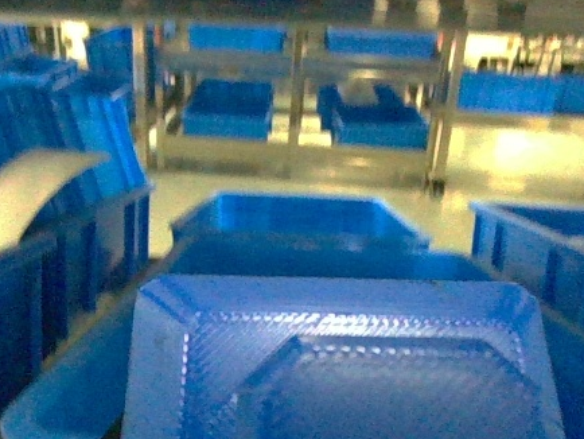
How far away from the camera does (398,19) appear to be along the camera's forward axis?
2.955ft

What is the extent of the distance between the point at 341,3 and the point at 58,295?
2.051ft

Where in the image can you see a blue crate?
(71, 430)

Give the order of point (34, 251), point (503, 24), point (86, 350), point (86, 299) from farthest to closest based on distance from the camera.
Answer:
point (503, 24) → point (86, 299) → point (34, 251) → point (86, 350)

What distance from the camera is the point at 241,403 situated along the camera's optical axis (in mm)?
63

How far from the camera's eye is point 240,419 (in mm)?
62

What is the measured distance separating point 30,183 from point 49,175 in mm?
21

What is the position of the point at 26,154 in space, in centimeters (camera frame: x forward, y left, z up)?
(61.4, 30.4, 7.5)

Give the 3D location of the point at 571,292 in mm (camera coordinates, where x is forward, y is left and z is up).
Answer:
(685, -342, -91)

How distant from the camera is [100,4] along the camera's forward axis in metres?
0.906

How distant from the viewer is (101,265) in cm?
79.7

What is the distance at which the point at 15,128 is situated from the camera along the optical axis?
63.1cm

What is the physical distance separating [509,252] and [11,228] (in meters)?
0.726

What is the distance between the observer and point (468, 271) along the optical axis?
594 mm

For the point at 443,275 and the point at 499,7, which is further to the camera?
the point at 499,7

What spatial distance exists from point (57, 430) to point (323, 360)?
21.7 centimetres

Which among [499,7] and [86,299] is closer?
[86,299]

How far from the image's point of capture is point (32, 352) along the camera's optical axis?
0.551 metres
